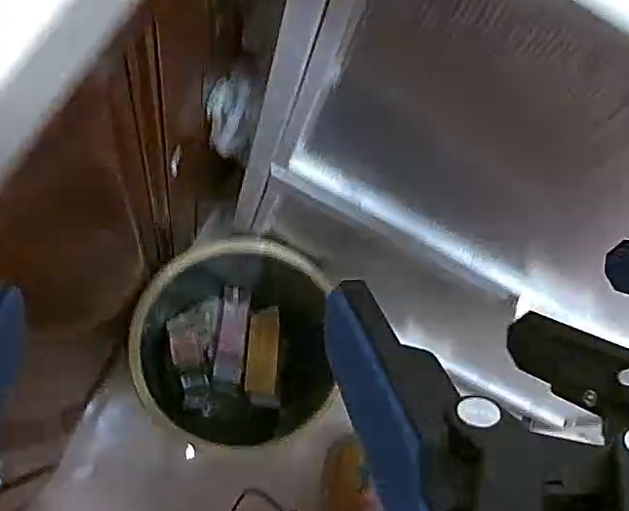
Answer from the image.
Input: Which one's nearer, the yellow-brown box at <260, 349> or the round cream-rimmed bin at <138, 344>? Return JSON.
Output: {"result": "round cream-rimmed bin"}
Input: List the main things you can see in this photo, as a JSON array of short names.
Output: ["round bin with a cream rim", "packets and boxes", "brown wooden panelling", "shiny metal panel", "blue and black gripper", "floor"]
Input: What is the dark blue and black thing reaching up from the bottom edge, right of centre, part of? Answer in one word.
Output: gripper
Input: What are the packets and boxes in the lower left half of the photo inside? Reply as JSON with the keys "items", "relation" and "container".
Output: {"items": "packets and boxes", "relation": "in", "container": "round bin"}
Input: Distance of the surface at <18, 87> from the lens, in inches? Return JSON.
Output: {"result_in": 5.4}
